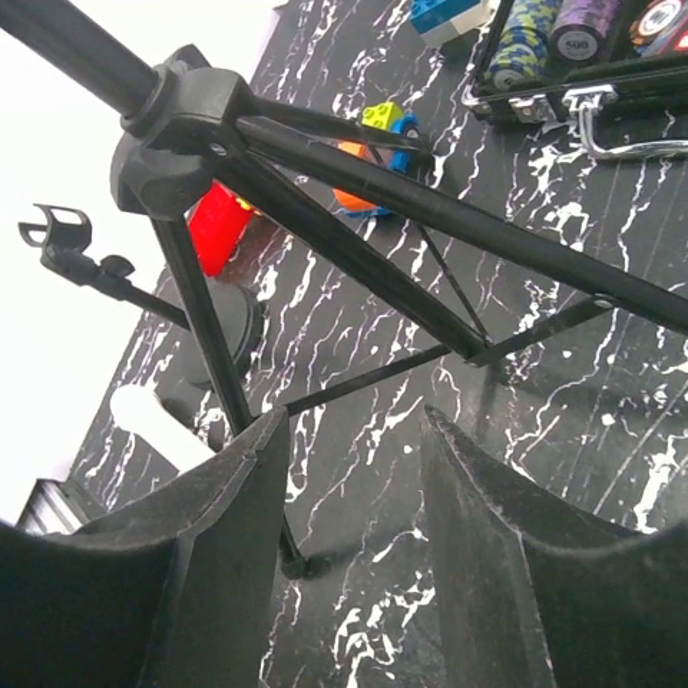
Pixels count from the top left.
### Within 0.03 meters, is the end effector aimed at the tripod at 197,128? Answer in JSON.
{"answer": false}

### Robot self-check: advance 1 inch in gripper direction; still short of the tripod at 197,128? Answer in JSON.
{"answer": true}

